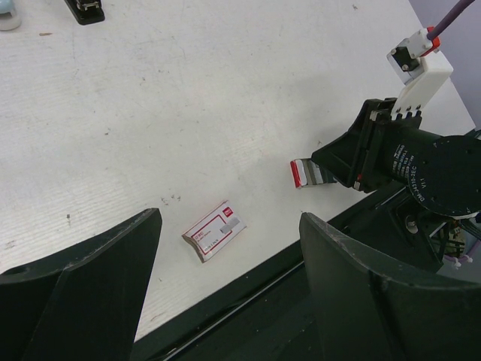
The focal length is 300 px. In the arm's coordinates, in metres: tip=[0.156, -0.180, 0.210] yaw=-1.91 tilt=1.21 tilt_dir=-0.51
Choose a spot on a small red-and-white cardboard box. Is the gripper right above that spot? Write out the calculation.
Small red-and-white cardboard box: at (216, 229)
Spot straight below the gripper: (164, 246)
Offset right in the picture ≈ 0.055 m
Offset up in the picture ≈ 0.019 m
Picture right, in the arm's axes = (cos(yaw), sin(yaw)) = (cos(-1.91), sin(-1.91)) = (-0.333, -0.943)
Picture up, in the arm's axes = (-sin(yaw), cos(yaw)) = (0.943, -0.333)
Move = offset right × picture right + offset up × picture up = 0.055 × (-0.333, -0.943) + 0.019 × (0.943, -0.333) = (0.000, -0.058) m
Target = tip + move = (0.156, -0.180) + (0.000, -0.058) = (0.156, -0.238) m
Distance to move = √(0.000² + (-0.058)²) = 0.058 m
Lined up (within 0.02 m)? 0.058 ≥ 0.02, so no
